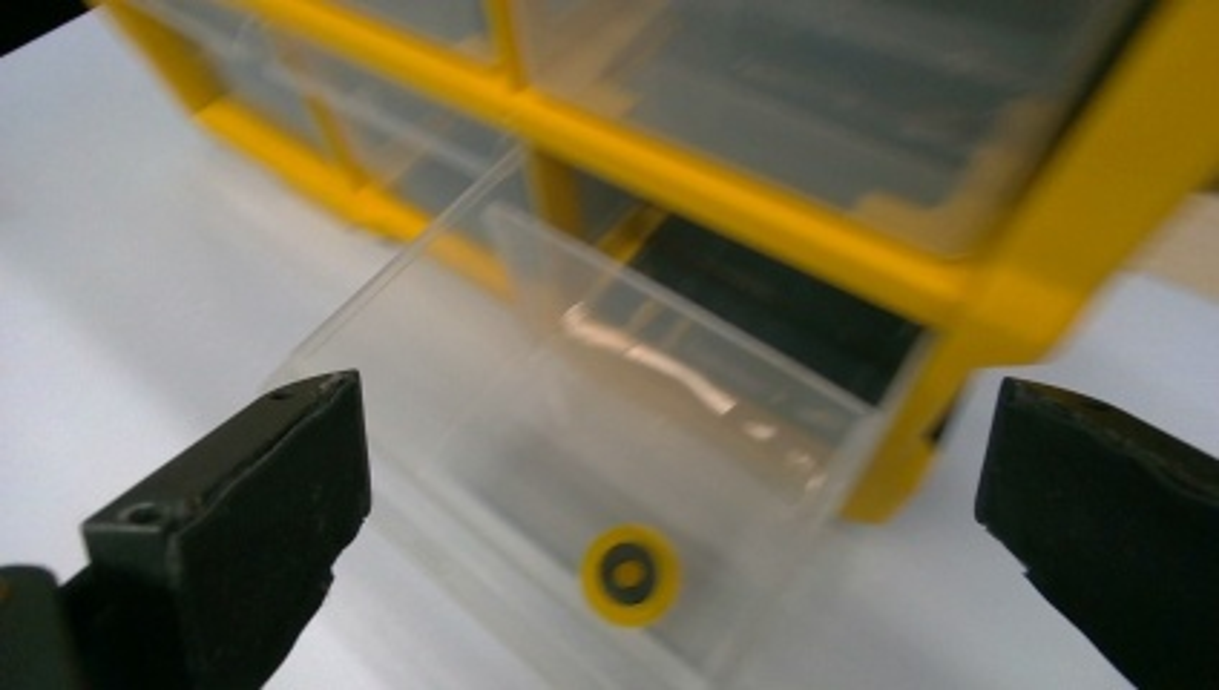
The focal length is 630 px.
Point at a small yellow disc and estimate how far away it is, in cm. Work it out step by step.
Location: (633, 567)
Opposite edges: (631, 524), (631, 625)
Span in the image = 625 - 524 = 101 px
Actual span ≈ 2.8 cm
Depth = focal length * actual span / span in the image = 630 * 2.8 / 101 = 17.5 cm
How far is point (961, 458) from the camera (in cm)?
22.7
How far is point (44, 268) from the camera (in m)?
0.312
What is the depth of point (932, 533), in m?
0.214
